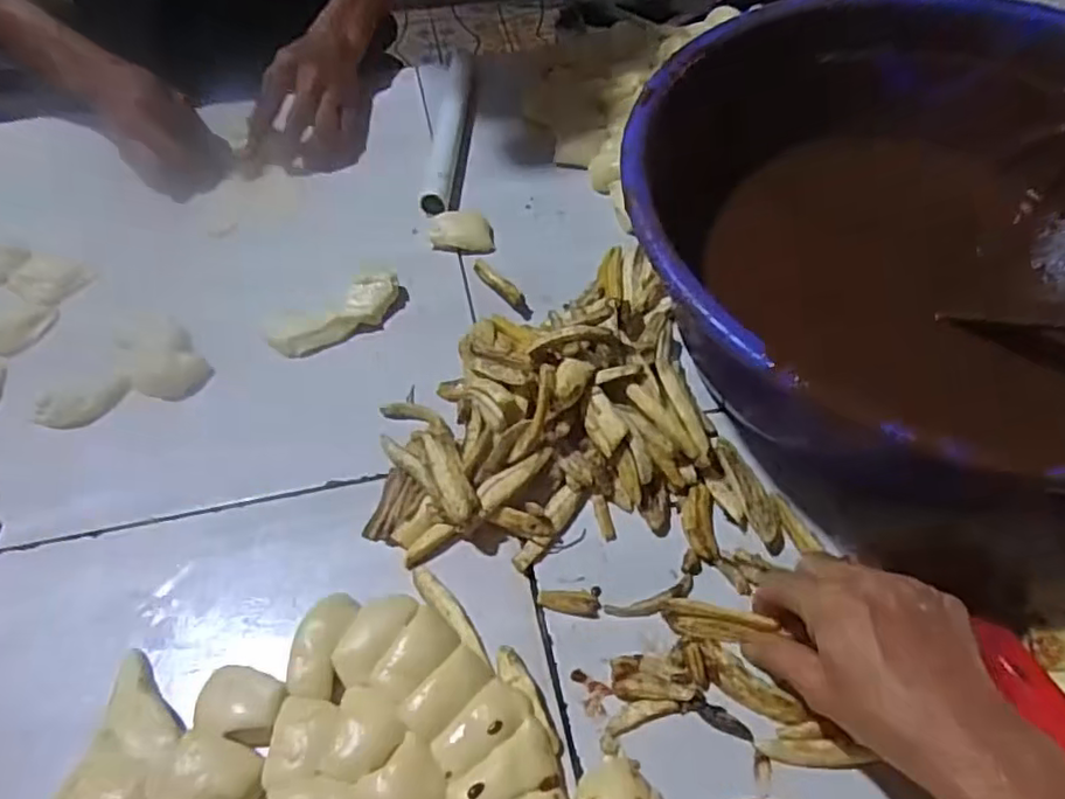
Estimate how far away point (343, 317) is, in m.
0.535
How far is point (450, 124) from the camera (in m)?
0.668
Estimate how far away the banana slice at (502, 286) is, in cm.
57.4
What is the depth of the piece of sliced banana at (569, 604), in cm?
42.7
